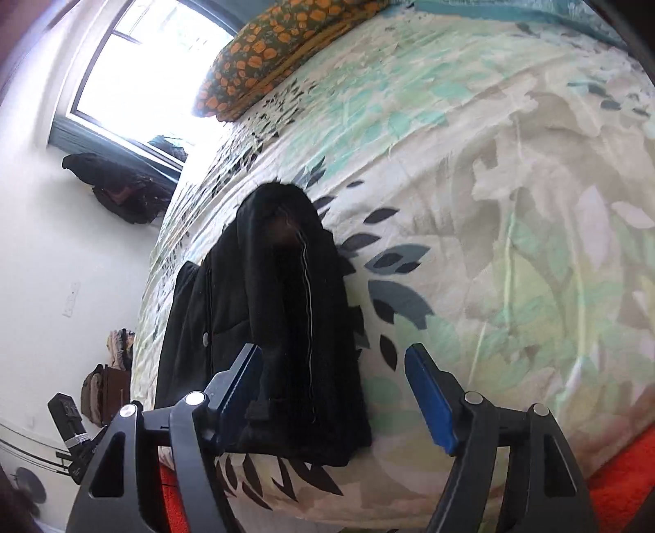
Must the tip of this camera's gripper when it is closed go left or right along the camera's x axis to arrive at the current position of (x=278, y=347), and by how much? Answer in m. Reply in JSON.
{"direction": "left", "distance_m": 0.032}

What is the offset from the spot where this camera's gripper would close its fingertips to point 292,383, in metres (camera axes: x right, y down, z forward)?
(-0.024, 0.024, 0.010)

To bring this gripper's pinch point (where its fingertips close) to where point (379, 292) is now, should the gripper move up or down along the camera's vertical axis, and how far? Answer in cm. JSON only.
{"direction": "up", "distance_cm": 2.9}

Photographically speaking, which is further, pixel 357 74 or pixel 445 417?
pixel 357 74

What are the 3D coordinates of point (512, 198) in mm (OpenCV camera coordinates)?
(118, -54, 126)

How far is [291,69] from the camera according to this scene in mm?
713

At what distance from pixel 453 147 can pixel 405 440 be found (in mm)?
219

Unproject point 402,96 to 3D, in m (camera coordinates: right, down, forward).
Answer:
(0.090, -0.235, 0.248)

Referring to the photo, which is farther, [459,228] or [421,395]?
[459,228]

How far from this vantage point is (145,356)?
0.582 metres

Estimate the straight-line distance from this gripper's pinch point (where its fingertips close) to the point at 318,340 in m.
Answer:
0.020

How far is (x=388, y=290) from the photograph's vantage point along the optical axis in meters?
0.170

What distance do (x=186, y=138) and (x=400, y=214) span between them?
12.792 ft

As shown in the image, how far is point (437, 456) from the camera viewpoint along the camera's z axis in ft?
0.347

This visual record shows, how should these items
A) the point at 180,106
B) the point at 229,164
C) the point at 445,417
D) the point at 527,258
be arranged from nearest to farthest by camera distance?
the point at 445,417, the point at 527,258, the point at 229,164, the point at 180,106

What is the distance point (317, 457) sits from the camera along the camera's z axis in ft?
0.427

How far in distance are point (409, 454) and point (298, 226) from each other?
162 millimetres

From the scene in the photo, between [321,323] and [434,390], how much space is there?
8.6cm

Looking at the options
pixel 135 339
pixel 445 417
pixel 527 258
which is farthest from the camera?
pixel 135 339

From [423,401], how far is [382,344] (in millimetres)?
73

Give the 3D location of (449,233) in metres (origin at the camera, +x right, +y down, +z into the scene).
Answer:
(0.079, -0.032, 0.153)

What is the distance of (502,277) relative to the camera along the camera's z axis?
0.394ft

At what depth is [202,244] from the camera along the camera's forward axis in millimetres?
485

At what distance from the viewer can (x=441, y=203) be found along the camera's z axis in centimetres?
16.4

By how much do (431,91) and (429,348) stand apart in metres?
0.281

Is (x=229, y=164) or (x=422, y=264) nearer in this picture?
(x=422, y=264)

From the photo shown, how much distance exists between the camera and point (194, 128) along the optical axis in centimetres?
265.6
